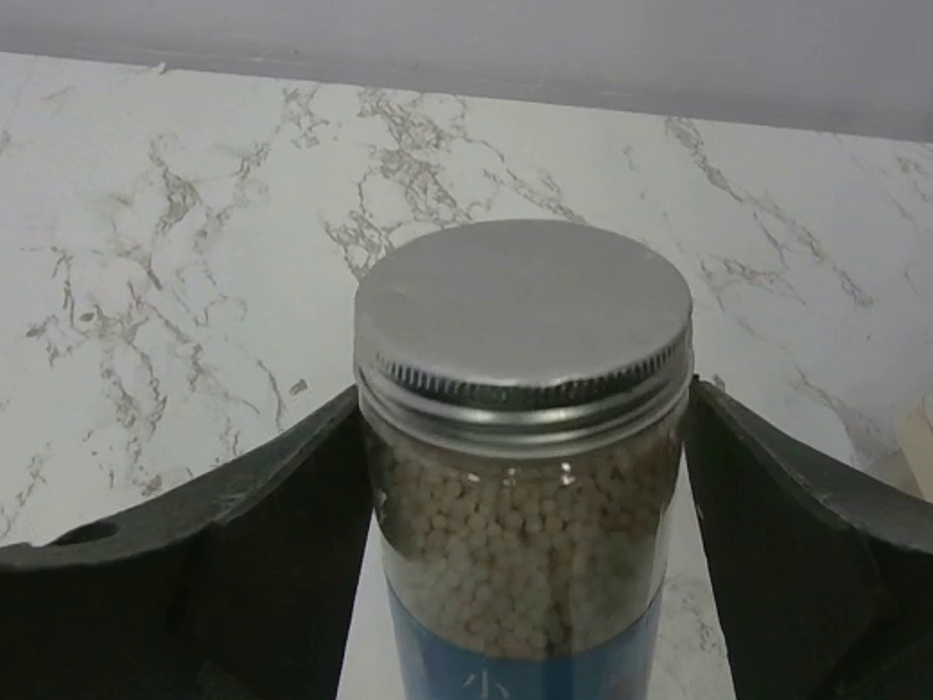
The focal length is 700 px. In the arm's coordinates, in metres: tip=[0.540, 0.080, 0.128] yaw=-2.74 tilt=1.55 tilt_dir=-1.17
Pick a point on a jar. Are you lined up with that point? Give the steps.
Jar: at (523, 349)
Where the gripper would land if lowered vertically: (533, 398)
Gap right in the picture ~ -0.010 m
Gap up in the picture ~ -0.019 m, after correcting for the viewing angle (in raw pixels, the point is above the landing spot)
Picture right, in the arm's axes = (cos(yaw), sin(yaw)) = (cos(-2.74), sin(-2.74)) = (-0.920, -0.391)
Picture up, in the arm's axes = (-sin(yaw), cos(yaw)) = (0.391, -0.920)
Move = gap right * picture right + gap up * picture up = -0.010 * (-0.920, -0.391) + (-0.019) * (0.391, -0.920) = (0.002, 0.021) m
Target = tip + move = (0.540, 0.080) + (0.002, 0.021) = (0.542, 0.101) m
Length of the move = sqrt(0.002**2 + 0.021**2) = 0.021 m
Lined up (within 0.02 m)? 0.021 >= 0.02, so no
